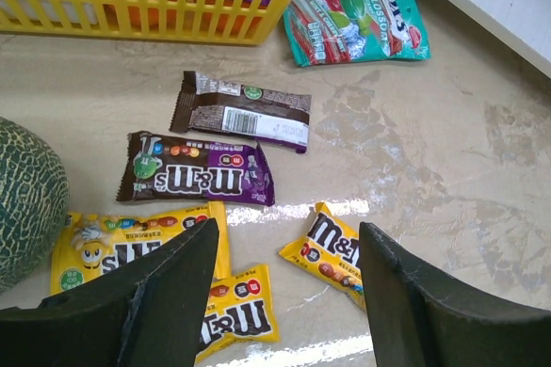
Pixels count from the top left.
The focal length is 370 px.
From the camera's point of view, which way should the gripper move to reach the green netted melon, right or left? Left.
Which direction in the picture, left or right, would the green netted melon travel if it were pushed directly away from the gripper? Left.
